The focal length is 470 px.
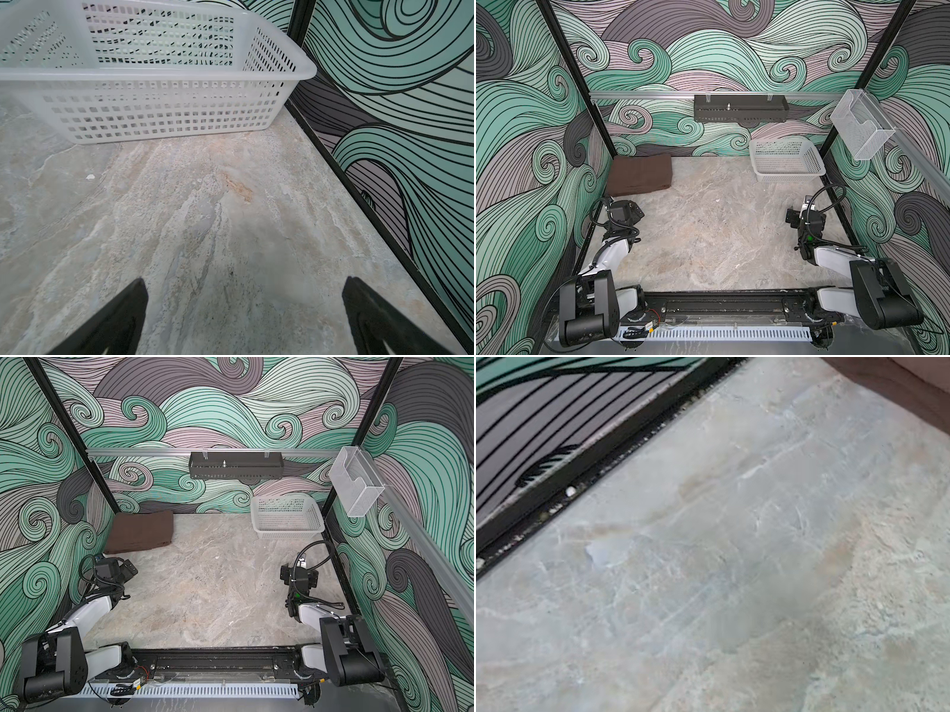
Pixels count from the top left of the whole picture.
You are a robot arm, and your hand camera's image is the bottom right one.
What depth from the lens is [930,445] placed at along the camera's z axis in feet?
0.752

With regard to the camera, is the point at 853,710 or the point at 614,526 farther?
the point at 614,526

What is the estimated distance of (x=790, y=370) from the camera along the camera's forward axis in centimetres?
25.5

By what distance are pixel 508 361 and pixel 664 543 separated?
10.2 centimetres

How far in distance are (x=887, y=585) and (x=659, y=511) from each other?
108 millimetres

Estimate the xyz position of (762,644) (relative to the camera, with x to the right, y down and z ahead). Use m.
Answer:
(0.022, 0.043, 0.200)

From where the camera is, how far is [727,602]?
0.209 metres

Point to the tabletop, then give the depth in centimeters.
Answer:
[794, 623], 20.2 centimeters

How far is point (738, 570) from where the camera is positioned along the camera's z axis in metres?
0.214

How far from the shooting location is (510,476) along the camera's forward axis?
0.287 metres

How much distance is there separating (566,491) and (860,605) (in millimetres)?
179

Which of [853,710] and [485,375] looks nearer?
[853,710]

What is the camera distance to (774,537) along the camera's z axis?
218 millimetres

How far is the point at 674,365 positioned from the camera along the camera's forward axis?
313mm

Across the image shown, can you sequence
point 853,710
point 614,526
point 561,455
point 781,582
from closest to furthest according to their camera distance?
point 853,710 → point 781,582 → point 614,526 → point 561,455

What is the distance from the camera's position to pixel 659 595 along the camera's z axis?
215 mm

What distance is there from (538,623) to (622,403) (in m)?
0.138

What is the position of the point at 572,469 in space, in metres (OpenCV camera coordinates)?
(-0.072, -0.035, 0.304)
